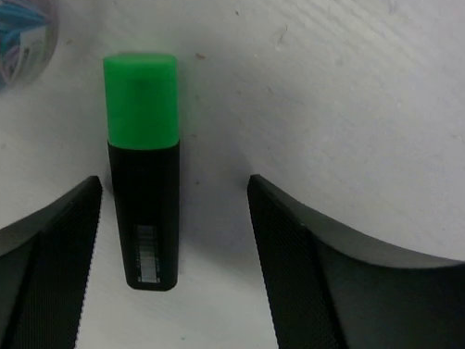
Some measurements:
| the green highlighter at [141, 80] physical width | 2.6 centimetres |
